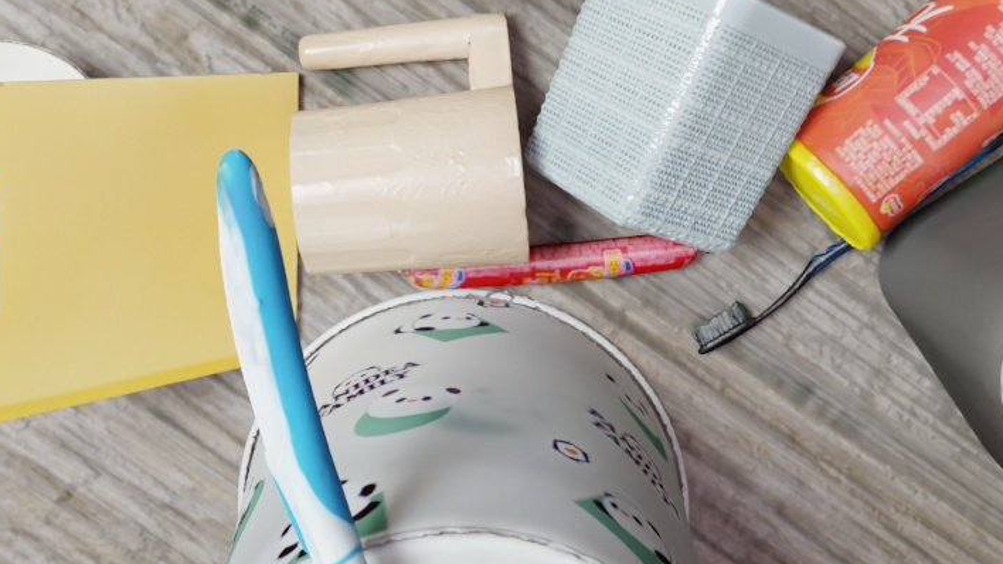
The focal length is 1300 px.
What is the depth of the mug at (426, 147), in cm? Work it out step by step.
Edge pixels: (408, 22), (408, 269)
Actual size ≈ 11.7 cm
Size in pixels = 269 - 22 = 247 px
Depth = focal length × actual size / size in pixels = 1300 × 11.7 / 247 = 61.6 cm
